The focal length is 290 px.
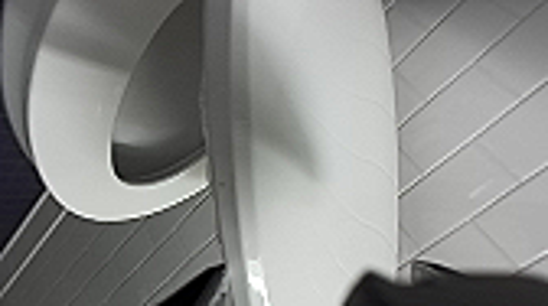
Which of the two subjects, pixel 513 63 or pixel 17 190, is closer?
pixel 513 63

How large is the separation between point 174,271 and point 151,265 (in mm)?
70

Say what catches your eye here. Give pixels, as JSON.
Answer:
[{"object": "lid", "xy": [311, 148]}]

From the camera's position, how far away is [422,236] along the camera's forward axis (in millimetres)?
411

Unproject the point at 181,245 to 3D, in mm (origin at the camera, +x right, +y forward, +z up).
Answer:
(-186, 613, -180)

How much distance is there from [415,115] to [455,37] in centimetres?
11.5

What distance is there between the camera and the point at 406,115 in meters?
0.42

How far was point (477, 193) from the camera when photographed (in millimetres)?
384

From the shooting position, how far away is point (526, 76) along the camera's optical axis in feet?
1.16

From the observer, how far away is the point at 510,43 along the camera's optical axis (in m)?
0.36

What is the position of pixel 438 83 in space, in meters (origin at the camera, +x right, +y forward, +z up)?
(0.233, 0.398, 0.107)

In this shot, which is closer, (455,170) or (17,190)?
(455,170)

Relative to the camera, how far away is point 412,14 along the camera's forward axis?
0.42 meters

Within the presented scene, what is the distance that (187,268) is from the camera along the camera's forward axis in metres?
0.60

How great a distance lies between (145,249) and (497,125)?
690mm

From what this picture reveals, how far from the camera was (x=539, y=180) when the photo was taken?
1.160 ft
